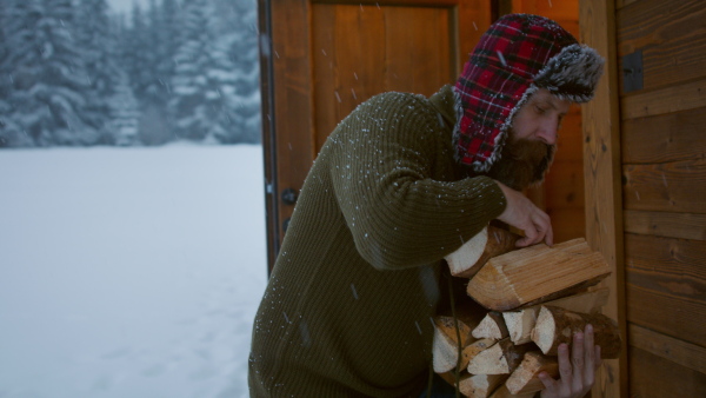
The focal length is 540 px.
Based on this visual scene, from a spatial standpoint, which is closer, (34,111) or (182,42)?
(34,111)

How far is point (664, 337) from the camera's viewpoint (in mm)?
1827

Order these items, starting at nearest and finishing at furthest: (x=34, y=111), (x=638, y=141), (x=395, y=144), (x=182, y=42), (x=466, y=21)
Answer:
(x=395, y=144)
(x=638, y=141)
(x=466, y=21)
(x=34, y=111)
(x=182, y=42)

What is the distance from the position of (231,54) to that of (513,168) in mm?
12620

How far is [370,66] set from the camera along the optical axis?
2887mm

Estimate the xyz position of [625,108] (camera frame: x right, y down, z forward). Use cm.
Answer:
(99, -33, 195)

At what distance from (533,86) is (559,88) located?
64mm

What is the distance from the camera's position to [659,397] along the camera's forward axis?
1.88m

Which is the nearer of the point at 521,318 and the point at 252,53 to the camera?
the point at 521,318

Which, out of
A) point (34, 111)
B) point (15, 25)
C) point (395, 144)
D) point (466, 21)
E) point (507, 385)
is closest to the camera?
point (395, 144)

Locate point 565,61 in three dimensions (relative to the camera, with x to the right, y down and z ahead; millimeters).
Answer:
(503, -325, 1270)

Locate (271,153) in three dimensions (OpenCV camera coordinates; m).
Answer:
(-0.43, -0.24, 2.84)

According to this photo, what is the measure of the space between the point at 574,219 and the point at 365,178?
2.83 metres

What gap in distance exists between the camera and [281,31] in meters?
2.78

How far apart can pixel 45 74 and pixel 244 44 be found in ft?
13.7

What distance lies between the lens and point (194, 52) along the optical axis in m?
13.3

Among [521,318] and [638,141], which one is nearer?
[521,318]

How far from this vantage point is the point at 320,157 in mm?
1230

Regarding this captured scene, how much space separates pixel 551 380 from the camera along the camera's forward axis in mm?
1197

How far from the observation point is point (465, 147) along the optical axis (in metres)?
1.28

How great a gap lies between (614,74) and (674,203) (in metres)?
0.52

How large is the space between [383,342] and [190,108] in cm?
1305

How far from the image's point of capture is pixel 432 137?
3.86 ft
